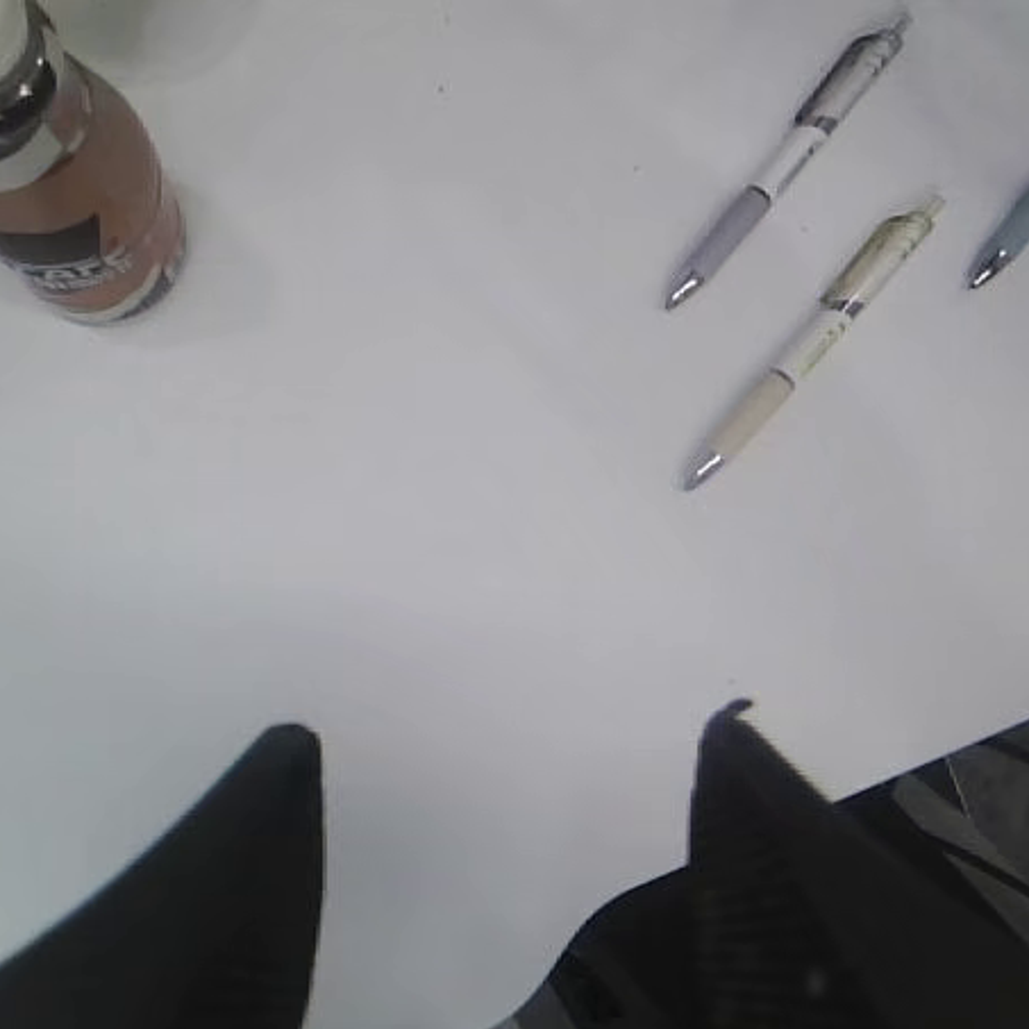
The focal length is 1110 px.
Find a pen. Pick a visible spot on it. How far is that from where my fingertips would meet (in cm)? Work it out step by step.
Where the fingertips would meet: pixel (510, 802), depth ≈ 12.0 cm
Pen: pixel (900, 237), depth ≈ 41.9 cm
Forward = object depth − fingertip depth = 41.9 − 12.0 = 29.9 cm
Right of the fingertips ≈ 15.1 cm
Down from the fingertips ≈ -13.3 cm
Distance = √(forward² + right² + down²) = √(29.9² + 15.1² + (-13.3)²) = 36.0 cm
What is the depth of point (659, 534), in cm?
40.8
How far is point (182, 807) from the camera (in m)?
0.381
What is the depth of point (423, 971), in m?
0.385
